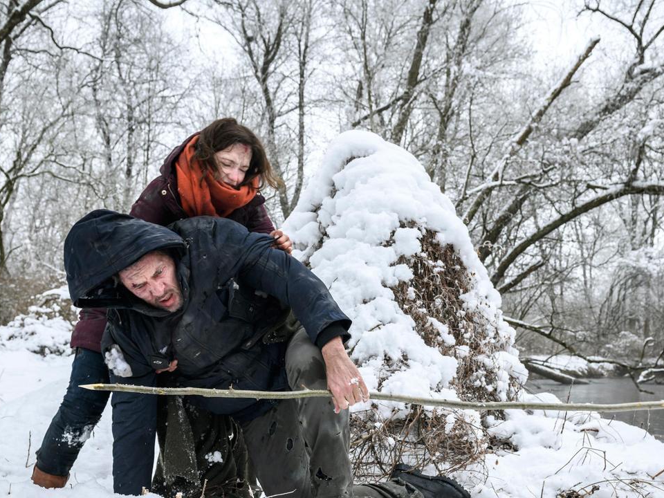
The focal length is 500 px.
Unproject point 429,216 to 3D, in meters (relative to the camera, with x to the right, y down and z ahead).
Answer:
(0.69, -0.23, 3.50)

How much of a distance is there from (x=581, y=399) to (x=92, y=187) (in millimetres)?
10309

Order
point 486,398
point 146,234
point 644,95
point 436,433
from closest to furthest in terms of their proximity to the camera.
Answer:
1. point 146,234
2. point 436,433
3. point 486,398
4. point 644,95

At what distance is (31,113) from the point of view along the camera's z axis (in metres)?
15.7

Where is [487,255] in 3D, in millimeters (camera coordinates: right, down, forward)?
(2636, 111, 8368)

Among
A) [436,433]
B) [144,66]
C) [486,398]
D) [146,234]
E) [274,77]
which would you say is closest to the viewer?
[146,234]

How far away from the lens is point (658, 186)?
7174mm

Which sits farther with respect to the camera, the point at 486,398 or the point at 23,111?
the point at 23,111

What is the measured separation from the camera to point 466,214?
7389 mm

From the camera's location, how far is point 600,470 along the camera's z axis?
2.65m

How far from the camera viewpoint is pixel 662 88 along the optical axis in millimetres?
7526

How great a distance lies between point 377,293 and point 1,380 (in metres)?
3.92

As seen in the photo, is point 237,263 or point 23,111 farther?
point 23,111

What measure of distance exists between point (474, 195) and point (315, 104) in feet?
23.1

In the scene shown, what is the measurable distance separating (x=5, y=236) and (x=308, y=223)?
23.6 metres

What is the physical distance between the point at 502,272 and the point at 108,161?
14.0 m

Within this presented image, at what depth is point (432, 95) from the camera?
857 cm

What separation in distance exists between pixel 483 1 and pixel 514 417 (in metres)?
8.10

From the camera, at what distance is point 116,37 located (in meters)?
17.4

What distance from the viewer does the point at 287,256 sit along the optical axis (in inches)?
77.7

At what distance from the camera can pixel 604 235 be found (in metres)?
14.3

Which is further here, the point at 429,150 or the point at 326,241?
the point at 429,150

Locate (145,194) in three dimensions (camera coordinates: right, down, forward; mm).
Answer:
(-884, -259, 2464)
